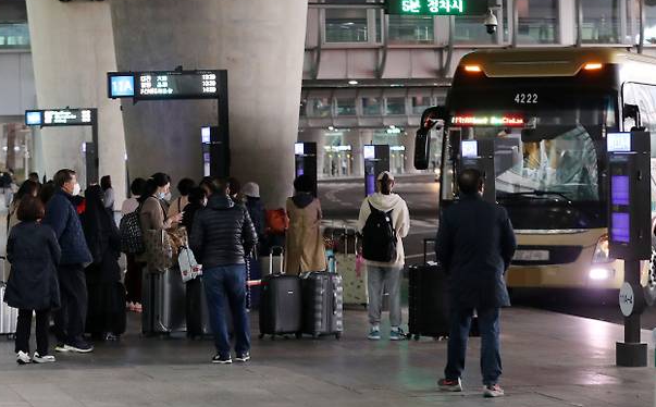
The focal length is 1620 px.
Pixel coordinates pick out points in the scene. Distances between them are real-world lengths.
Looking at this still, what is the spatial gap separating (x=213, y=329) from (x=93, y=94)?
91.1 ft

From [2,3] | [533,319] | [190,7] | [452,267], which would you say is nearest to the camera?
[452,267]

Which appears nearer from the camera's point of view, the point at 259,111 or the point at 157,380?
the point at 157,380

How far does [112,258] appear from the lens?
1692 cm

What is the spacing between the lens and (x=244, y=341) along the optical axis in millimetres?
14859

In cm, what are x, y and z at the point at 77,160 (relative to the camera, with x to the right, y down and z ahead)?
(-671, -115, 4345)

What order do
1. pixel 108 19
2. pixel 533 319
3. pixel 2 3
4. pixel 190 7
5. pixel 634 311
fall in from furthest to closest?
1. pixel 2 3
2. pixel 108 19
3. pixel 190 7
4. pixel 533 319
5. pixel 634 311

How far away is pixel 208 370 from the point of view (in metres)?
14.3

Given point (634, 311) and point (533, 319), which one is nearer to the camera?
point (634, 311)

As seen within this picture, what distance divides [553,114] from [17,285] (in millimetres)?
9500

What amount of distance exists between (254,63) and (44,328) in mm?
9782

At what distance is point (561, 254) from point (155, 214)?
6.25m

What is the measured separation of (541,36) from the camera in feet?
164

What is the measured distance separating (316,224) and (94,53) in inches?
915

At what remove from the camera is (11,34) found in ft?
191

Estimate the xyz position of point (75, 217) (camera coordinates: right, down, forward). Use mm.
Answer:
(-2434, 131, 15613)

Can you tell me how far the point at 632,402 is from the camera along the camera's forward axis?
40.1 feet

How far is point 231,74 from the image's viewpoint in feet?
78.4

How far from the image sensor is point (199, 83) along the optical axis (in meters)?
20.3

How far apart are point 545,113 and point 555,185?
0.98m

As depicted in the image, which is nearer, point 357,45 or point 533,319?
point 533,319

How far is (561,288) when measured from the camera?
2271 centimetres

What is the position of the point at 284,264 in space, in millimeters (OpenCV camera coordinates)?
(-532, 751, 19781)
